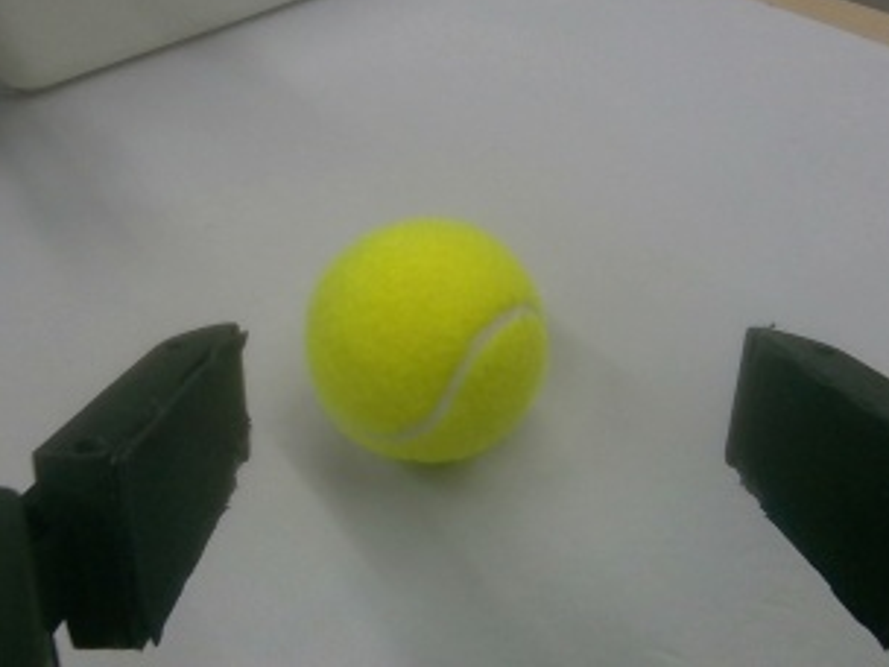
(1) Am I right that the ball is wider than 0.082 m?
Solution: No.
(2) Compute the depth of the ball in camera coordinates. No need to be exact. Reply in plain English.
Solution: Depth: 0.15 m.
